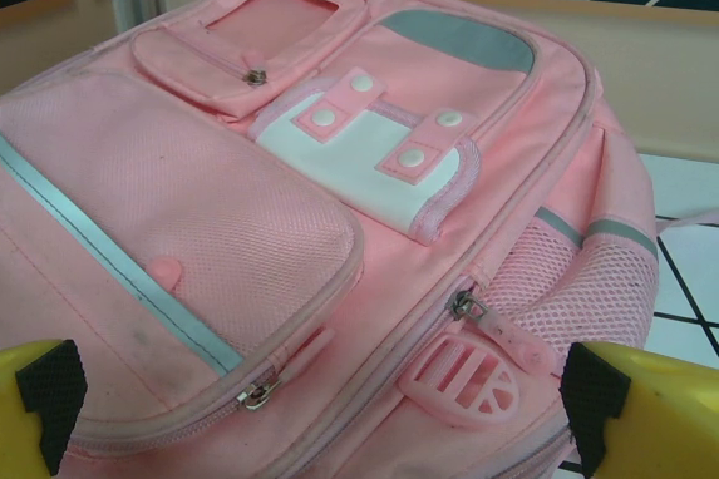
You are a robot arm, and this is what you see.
Which edge of the round pink snap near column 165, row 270, left or right as the camera sees it, should a person grab to hold it at the end nearest the gripper?
A. right
B. left
A
Suppose a robot drags the round pink snap a little to the left. Relative to the image, is that toward the centre or away from the centre?
A. away from the centre
B. toward the centre
A
